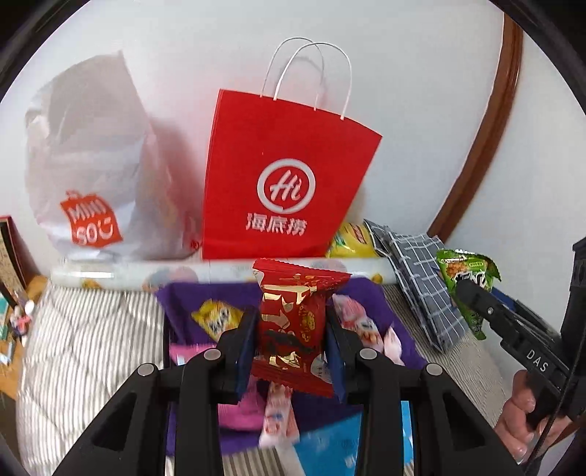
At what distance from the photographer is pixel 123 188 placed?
20.1 cm

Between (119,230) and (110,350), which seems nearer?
(110,350)

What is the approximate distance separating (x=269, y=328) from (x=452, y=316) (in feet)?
1.557

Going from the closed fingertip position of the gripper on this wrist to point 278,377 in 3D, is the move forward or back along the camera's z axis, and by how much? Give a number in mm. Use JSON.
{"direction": "back", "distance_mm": 30}

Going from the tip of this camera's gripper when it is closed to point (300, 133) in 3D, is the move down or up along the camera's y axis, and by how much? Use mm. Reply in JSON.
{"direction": "up", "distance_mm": 189}

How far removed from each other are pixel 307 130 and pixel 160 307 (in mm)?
309

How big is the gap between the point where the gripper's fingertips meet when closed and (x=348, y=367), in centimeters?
6.2

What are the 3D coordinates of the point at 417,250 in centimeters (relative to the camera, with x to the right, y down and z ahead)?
(31.9, -0.9, 49.7)

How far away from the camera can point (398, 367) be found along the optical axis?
73 millimetres

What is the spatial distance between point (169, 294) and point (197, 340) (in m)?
0.067

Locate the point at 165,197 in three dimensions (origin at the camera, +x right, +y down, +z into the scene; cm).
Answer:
(-17.5, -8.2, 27.7)

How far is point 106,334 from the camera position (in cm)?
20.7

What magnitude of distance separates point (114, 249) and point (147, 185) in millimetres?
106

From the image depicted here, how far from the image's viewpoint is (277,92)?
0.285 metres

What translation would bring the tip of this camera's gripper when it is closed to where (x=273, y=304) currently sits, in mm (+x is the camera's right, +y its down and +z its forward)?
(-7, -12, -28)

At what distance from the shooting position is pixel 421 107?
35.5 centimetres

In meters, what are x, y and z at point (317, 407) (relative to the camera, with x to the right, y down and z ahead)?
(0.034, 0.182, 0.222)

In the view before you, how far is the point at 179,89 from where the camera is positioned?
24.6 cm

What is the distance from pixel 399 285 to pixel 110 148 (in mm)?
566

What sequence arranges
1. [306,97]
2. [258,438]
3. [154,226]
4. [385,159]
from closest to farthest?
[258,438], [154,226], [306,97], [385,159]

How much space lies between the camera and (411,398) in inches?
2.46

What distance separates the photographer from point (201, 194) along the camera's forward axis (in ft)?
1.252

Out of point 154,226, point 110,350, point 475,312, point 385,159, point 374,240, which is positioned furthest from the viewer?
point 374,240

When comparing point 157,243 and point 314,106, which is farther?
point 314,106

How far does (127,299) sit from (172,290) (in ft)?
0.286

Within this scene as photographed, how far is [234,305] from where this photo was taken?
0.990 feet

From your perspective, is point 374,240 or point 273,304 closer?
point 273,304
